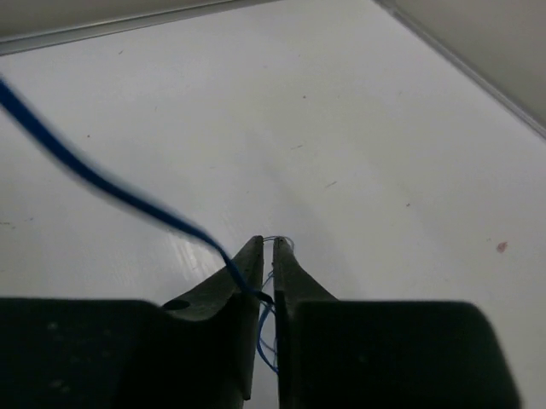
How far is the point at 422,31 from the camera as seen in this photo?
0.582m

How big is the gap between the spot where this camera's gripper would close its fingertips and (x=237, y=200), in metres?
0.208

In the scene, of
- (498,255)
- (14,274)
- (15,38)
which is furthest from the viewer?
(15,38)

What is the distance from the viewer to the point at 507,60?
1.667 ft

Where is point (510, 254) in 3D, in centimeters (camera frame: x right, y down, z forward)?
(24.5, 5.6, 35.2)

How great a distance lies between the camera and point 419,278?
32.7 cm

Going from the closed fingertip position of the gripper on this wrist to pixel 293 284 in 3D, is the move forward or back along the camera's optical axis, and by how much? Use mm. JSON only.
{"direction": "back", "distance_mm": 58}

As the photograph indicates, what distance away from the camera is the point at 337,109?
0.445 metres

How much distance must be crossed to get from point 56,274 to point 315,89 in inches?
14.63

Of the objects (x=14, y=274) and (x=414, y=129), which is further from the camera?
(x=414, y=129)

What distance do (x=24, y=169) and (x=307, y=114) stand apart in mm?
325

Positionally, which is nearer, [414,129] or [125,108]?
[125,108]

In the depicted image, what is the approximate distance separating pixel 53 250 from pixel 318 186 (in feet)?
0.878

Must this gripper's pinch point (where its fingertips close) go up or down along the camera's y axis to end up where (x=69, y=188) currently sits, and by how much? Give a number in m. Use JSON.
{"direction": "up", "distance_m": 0.033}

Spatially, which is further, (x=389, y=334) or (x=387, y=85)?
(x=387, y=85)

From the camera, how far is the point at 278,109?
433mm

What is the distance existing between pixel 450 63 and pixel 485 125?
0.141 m

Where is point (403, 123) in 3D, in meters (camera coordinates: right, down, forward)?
(0.164, -0.106, 0.446)

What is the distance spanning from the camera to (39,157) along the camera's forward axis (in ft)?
1.165

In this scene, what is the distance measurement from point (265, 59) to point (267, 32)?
6.9 centimetres

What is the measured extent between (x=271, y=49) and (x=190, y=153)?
0.758ft

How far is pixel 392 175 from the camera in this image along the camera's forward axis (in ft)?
1.293

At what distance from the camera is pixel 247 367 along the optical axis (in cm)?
9.1

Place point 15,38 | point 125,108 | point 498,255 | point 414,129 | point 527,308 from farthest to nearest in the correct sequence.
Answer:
1. point 15,38
2. point 414,129
3. point 125,108
4. point 498,255
5. point 527,308

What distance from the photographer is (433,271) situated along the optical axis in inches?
13.10

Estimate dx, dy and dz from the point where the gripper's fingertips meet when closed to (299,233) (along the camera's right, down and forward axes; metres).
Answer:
(0.024, 0.012, 0.191)

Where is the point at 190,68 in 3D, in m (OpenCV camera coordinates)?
(-0.124, -0.184, 0.458)
